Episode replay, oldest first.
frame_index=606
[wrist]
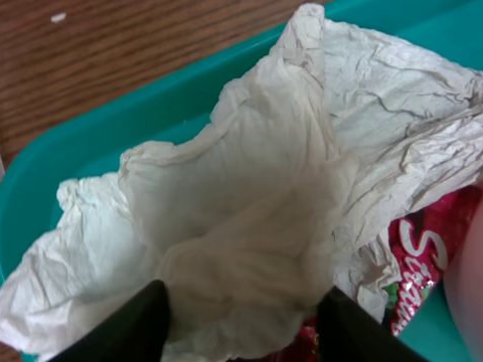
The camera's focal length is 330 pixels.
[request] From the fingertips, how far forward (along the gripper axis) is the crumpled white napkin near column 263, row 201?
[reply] 6 mm
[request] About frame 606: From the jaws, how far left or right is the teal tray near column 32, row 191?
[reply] 84 mm to the left
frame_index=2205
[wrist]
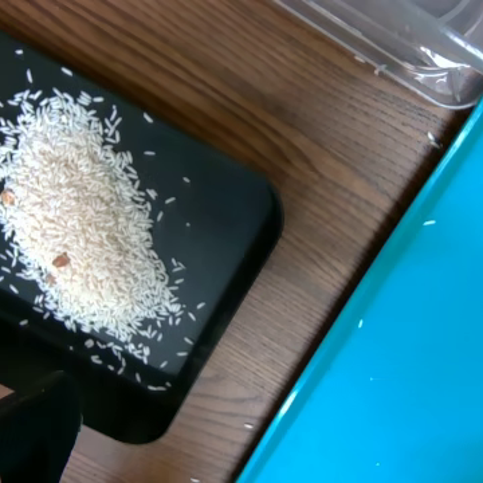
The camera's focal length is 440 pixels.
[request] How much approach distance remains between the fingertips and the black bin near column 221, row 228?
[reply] 168 mm
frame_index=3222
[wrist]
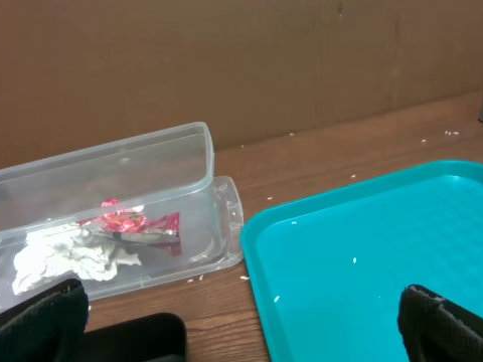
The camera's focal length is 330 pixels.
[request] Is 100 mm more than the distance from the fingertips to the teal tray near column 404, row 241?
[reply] no
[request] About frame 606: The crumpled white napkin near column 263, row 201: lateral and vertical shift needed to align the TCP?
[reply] 6 mm to the right, 29 mm up
